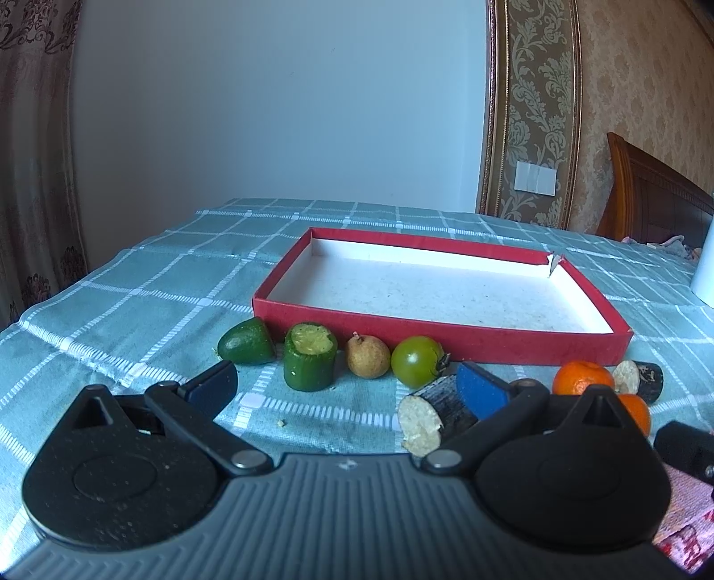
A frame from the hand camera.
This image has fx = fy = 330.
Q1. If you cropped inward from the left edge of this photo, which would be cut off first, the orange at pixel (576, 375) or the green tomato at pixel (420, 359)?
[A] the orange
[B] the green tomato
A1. [B] the green tomato

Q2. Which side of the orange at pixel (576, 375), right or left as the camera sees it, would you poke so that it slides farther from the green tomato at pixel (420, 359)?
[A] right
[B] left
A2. [B] left

